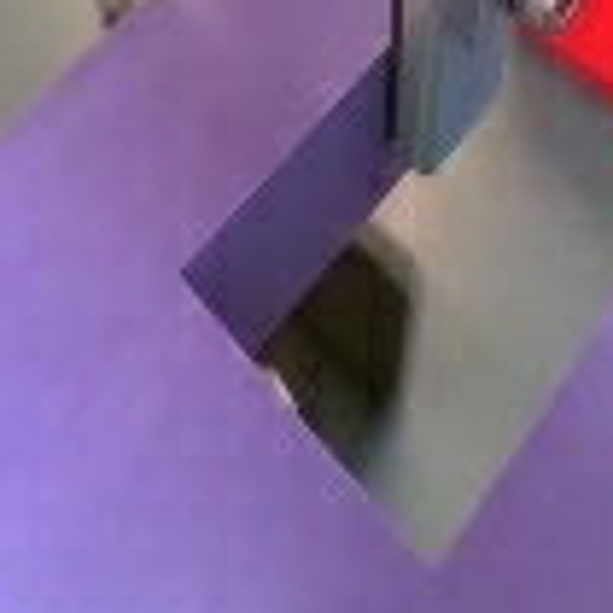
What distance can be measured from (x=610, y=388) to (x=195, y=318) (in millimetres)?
52

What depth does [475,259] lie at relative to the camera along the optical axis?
28.9 centimetres

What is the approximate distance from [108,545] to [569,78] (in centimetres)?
26.1

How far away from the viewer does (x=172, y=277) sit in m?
0.118

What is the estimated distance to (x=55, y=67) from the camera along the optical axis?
1.079ft

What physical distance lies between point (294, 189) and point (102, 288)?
3.0 cm

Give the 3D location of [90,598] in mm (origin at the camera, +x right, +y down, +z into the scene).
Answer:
(-24, 24, 103)

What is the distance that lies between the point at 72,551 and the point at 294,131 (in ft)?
0.169

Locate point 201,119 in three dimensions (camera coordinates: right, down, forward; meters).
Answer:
(-0.015, -0.020, 0.129)

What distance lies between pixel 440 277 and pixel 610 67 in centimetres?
8.7

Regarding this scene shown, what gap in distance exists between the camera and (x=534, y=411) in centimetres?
26.3

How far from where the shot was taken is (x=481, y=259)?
0.289 meters

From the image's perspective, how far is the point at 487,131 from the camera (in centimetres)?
31.3

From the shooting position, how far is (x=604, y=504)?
0.107m

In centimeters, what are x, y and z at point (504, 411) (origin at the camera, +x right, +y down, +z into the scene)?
(5.7, 2.2, 26.5)

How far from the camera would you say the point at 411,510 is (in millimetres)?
252

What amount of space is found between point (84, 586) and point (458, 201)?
0.708 ft

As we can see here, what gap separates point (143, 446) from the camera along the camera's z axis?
110mm
